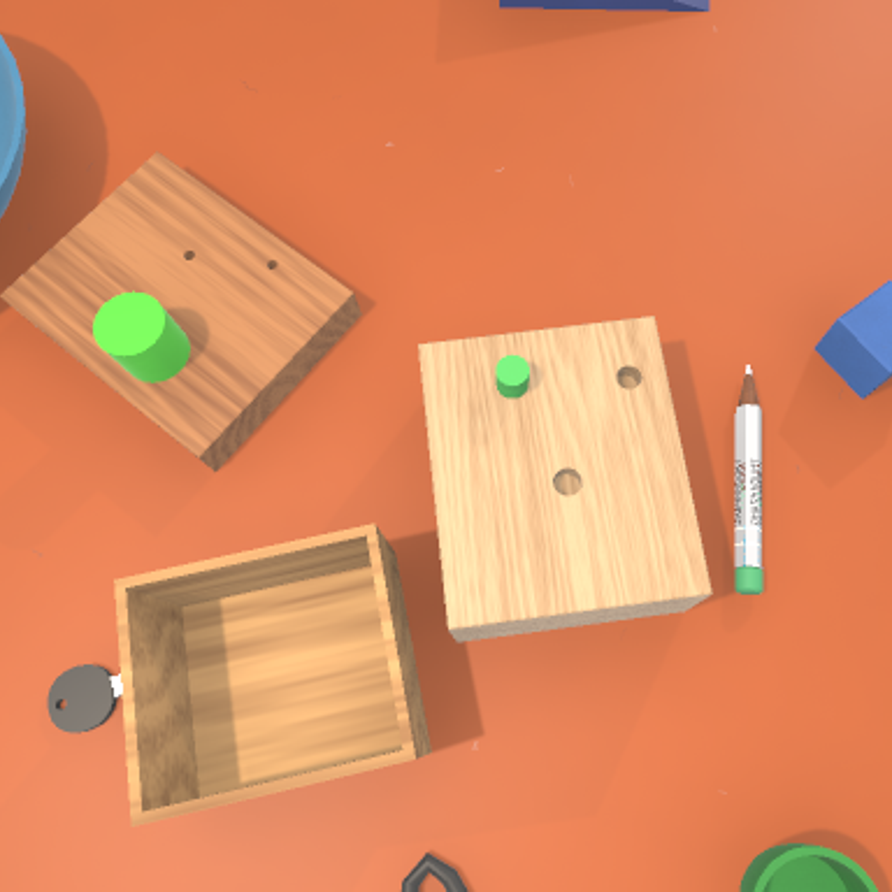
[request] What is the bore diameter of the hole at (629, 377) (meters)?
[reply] 0.009 m
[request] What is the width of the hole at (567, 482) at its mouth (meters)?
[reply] 0.010 m
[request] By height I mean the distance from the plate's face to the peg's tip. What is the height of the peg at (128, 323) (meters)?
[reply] 0.025 m
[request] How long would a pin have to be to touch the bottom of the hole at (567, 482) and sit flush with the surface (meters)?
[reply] 0.008 m
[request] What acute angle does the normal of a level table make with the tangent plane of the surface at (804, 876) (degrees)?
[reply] 90°
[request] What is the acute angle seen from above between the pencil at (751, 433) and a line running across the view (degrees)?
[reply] 83°
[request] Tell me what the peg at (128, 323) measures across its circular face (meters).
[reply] 0.027 m
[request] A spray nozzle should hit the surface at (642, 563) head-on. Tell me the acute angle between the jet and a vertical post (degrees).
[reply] 0°
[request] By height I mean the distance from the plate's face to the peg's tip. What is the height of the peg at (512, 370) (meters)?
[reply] 0.012 m
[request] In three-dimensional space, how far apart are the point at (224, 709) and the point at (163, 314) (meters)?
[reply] 0.149 m
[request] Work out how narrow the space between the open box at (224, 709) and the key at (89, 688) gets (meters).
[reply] 0.005 m
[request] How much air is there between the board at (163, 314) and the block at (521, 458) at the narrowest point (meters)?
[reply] 0.047 m
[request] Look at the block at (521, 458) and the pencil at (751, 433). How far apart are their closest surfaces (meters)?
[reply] 0.020 m
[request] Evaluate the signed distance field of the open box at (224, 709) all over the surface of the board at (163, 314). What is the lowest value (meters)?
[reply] 0.049 m
